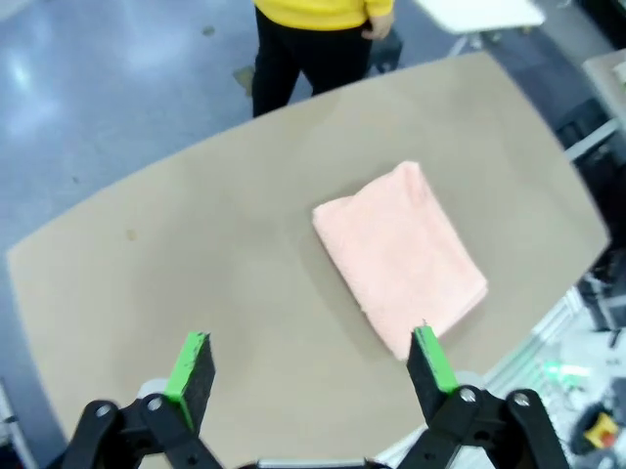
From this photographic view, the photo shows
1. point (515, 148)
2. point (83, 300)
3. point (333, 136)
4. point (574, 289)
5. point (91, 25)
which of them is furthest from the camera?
point (91, 25)

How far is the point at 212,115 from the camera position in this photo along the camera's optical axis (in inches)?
62.20

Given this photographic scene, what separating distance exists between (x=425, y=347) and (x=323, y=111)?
0.58 meters

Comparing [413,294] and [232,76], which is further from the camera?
[232,76]

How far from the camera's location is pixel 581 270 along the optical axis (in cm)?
63.5

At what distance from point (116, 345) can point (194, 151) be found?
0.34 meters

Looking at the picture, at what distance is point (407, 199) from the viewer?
0.53m

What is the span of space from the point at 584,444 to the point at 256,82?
156.8 cm

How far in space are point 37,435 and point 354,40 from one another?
1.95m

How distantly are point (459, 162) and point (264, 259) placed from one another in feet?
1.38

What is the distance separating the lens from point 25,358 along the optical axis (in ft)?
3.83

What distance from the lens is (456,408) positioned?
0.09 metres

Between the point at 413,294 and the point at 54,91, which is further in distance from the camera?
the point at 54,91

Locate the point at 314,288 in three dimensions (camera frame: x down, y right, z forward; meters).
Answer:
(0.074, 0.004, 0.541)

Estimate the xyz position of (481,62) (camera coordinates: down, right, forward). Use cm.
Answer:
(-45.7, 43.4, 75.8)

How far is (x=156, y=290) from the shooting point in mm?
504

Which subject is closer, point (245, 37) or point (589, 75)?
point (589, 75)

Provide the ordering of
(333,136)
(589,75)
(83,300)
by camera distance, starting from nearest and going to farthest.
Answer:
(83,300), (333,136), (589,75)

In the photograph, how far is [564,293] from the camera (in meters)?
0.61

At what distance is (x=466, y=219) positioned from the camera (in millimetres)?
616

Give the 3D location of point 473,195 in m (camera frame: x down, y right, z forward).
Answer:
(-0.085, 0.312, 0.633)

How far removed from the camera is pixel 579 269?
0.63 m

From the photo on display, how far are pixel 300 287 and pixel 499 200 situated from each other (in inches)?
17.02
